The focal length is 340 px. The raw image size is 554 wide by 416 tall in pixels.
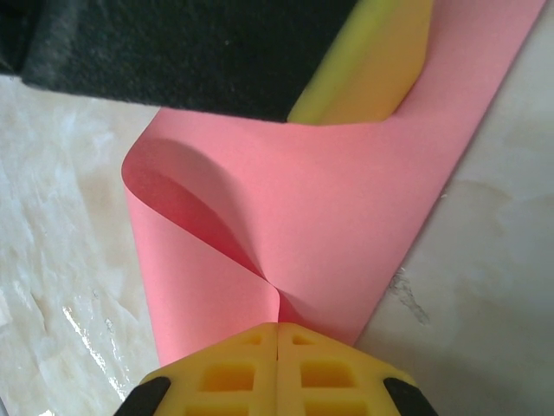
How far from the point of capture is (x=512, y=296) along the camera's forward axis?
0.071 metres

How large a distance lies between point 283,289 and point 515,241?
0.186 feet

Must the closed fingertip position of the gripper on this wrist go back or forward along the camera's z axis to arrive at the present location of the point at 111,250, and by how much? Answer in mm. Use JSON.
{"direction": "forward", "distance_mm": 51}

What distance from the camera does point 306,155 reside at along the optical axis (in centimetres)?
9.1

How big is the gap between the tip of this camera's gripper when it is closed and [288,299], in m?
0.011

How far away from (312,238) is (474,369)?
4.8 centimetres

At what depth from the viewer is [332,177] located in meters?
0.088

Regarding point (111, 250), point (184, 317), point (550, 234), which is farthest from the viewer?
point (111, 250)

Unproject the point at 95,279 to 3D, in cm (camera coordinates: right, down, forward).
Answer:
(-8.1, 3.0, 15.1)

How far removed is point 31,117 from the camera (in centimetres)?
17.9

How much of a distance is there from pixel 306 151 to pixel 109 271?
0.344 ft

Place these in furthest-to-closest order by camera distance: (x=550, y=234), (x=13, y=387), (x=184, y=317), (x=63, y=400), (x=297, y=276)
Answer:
(x=13, y=387)
(x=63, y=400)
(x=184, y=317)
(x=297, y=276)
(x=550, y=234)

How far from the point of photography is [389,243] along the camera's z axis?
8.2cm

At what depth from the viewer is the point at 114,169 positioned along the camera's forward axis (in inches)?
5.58

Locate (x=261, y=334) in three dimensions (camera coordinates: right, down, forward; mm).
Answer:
(-4, 30, 82)

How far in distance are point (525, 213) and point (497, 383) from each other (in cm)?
3.7

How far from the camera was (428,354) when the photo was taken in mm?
80

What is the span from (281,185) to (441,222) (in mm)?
42

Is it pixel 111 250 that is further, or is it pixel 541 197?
pixel 111 250

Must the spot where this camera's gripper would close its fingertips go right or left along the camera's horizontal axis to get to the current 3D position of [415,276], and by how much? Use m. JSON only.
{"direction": "right", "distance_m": 0.032}

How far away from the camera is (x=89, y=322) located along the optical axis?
0.154 m

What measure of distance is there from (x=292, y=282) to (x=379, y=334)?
2.6 centimetres

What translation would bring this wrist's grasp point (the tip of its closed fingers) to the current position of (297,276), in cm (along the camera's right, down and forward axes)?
(0.5, -1.7, 0.1)

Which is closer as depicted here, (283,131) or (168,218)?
(283,131)

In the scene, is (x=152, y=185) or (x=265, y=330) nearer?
(x=265, y=330)

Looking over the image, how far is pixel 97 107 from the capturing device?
0.147 meters

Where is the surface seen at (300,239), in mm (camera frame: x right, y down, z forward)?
(6, 8, 93)
